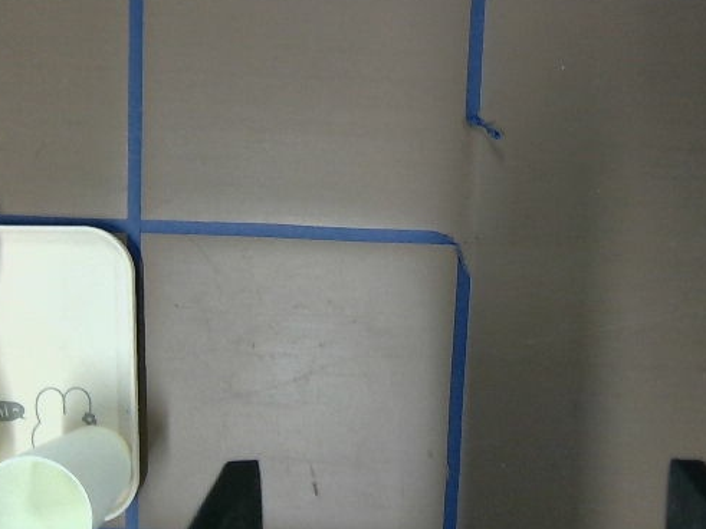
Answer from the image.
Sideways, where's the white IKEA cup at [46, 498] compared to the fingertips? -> 28.5 cm to the left or so.
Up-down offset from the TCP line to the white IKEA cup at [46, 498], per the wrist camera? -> 17.0 cm down in the wrist view.
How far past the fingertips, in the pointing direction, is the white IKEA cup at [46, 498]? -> 30.3 cm along the approach axis.
